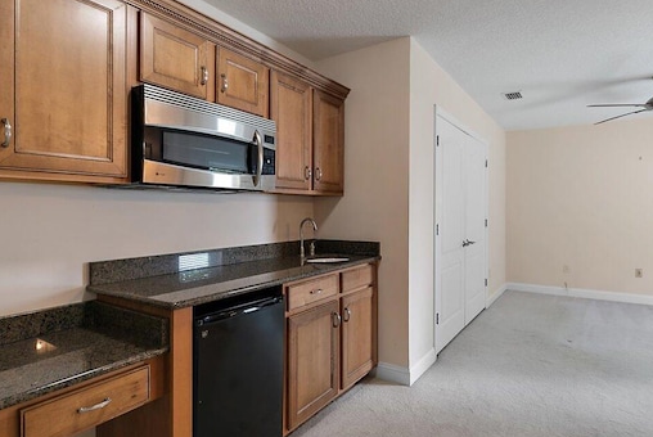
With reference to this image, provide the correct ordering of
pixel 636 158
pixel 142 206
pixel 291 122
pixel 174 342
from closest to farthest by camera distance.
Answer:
pixel 174 342 < pixel 142 206 < pixel 291 122 < pixel 636 158

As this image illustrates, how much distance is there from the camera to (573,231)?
5.40 metres

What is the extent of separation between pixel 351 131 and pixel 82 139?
1910 millimetres

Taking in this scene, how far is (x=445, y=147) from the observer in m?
3.44

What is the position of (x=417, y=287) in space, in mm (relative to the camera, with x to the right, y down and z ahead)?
(712, 530, 2966)

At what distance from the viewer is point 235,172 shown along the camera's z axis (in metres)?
2.23

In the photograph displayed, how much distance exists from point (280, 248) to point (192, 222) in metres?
0.79

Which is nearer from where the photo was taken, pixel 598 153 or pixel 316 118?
pixel 316 118

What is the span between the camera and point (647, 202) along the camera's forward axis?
16.1 ft

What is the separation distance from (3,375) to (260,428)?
108cm

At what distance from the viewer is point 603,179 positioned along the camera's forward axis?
5167 mm

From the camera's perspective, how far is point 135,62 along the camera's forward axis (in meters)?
1.81

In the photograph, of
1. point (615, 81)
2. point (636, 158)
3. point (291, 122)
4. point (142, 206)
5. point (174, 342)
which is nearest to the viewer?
point (174, 342)

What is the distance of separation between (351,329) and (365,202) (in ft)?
3.15

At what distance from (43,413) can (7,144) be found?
0.91 meters

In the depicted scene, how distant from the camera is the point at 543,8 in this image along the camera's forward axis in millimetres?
2270

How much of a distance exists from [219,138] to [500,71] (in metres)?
2.68

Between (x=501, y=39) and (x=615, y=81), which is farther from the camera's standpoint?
(x=615, y=81)

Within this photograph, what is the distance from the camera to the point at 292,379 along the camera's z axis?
221cm

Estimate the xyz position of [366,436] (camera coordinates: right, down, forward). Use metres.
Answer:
(0.24, 1.25, 2.27)

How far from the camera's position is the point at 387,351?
2.95 meters

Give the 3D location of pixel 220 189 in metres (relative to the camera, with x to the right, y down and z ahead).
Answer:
(-0.59, -0.17, 2.23)

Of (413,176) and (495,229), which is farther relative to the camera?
(495,229)
